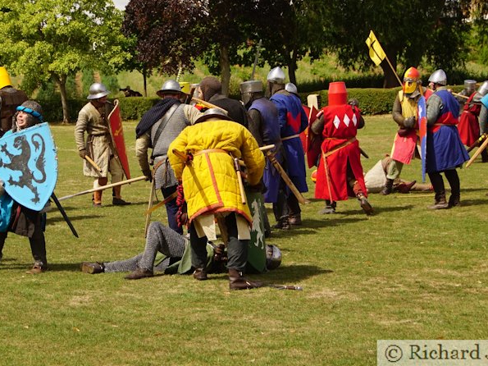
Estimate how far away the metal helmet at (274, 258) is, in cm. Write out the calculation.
Endpoints: (273, 244), (274, 269)
Actual size ≈ 23.4 cm
Size in pixels = √((274 - 273)² + (269 - 244)²) = 25 px
Focal length ≈ 970 px
Depth = focal length × actual size / size in pixels = 970 × 23.4 / 25 = 907.9 cm
